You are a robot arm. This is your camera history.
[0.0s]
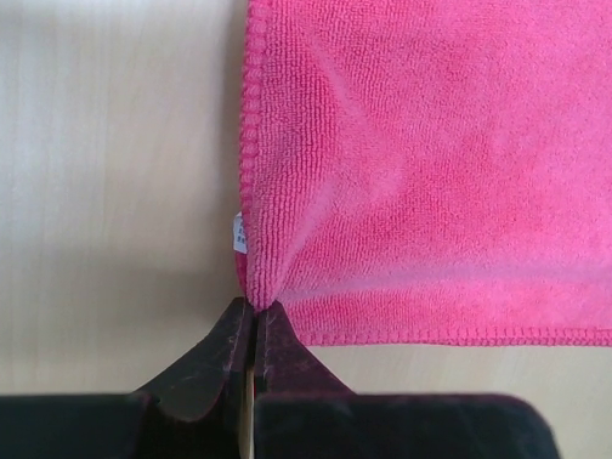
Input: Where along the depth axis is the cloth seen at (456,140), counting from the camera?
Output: Approx. 15.5 centimetres.
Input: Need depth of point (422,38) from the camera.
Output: Approx. 14.0 centimetres.
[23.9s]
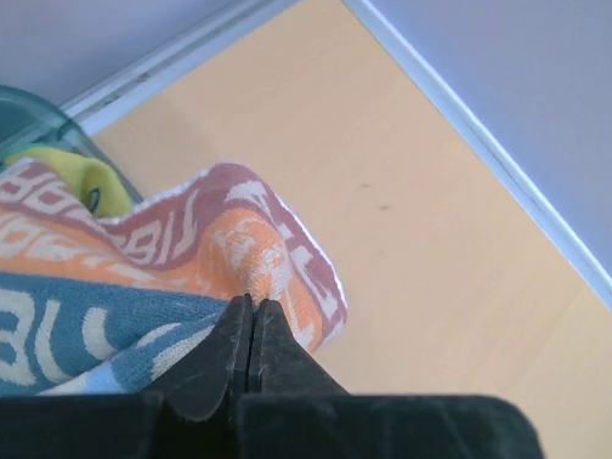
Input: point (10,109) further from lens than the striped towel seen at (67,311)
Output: Yes.
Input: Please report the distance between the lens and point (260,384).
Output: Approx. 8.0 centimetres.
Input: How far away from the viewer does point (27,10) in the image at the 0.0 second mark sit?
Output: Approx. 11.0 centimetres.
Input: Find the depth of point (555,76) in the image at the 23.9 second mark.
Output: Approx. 54.7 centimetres.
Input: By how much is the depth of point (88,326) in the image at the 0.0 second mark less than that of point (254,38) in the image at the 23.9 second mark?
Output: 42.3 centimetres.
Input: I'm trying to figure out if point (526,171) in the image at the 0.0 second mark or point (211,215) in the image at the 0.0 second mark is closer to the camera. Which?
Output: Point (211,215) in the image at the 0.0 second mark.
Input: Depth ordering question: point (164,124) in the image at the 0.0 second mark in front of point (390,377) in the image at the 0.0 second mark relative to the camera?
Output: Yes.
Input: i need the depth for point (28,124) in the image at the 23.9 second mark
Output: Approx. 37.0 centimetres.
